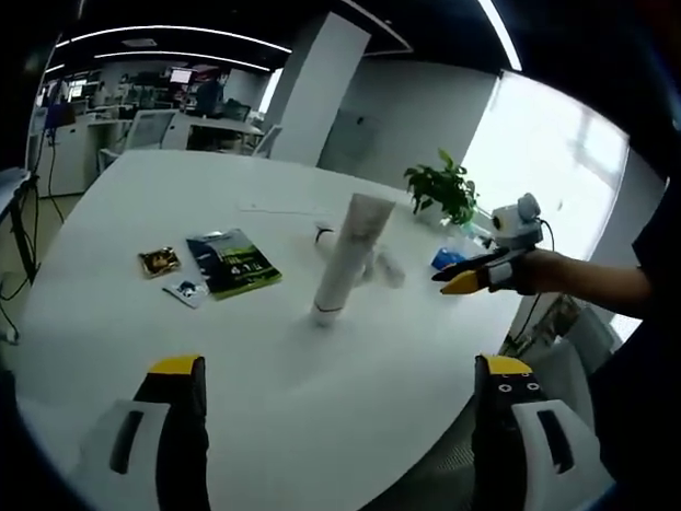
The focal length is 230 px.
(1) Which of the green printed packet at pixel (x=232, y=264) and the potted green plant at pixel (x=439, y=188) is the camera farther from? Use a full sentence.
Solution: As for the green printed packet at pixel (x=232, y=264) and the potted green plant at pixel (x=439, y=188), the farther away is the potted green plant.
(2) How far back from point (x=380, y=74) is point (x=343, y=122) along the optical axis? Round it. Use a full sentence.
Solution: The range offset of point (x=343, y=122) beyond point (x=380, y=74) is 25 in.
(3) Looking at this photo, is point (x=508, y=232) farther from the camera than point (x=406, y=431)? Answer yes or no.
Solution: yes
